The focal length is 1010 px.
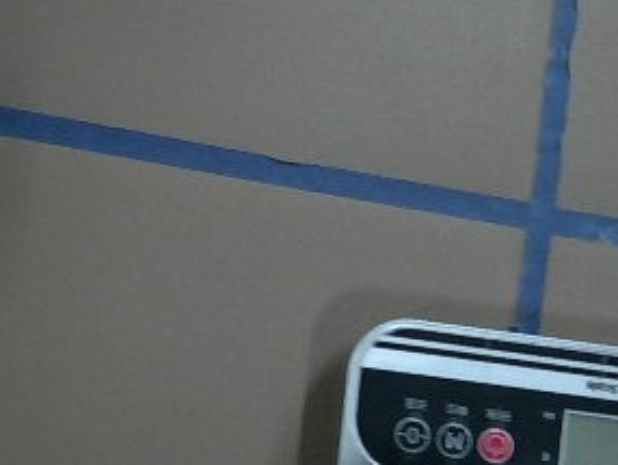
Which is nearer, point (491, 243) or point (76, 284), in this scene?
point (76, 284)

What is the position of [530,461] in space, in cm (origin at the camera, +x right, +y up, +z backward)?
(7.6, -7.9, -35.2)

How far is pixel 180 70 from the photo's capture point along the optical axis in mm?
359

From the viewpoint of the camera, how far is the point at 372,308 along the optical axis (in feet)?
1.200

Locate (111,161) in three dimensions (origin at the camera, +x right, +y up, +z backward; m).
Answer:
(-0.069, 0.025, -0.350)

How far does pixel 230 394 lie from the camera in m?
0.351

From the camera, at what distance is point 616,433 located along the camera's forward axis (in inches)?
14.18

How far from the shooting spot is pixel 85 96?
350 mm

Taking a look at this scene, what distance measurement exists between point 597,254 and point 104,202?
0.595 ft

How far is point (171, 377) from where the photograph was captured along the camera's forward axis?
0.347 meters

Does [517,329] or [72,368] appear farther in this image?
[517,329]

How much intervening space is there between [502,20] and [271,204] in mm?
109

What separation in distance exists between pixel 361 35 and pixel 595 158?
0.098m

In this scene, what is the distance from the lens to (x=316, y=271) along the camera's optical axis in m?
0.362

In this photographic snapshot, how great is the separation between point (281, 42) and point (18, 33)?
0.093 meters

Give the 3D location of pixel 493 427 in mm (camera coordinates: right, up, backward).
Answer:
(63, -67, -350)

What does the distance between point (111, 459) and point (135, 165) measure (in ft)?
0.339

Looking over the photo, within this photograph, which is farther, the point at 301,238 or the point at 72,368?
the point at 301,238

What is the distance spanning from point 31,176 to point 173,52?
0.067m

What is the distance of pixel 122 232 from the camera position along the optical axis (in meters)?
0.349

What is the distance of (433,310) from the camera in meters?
0.371
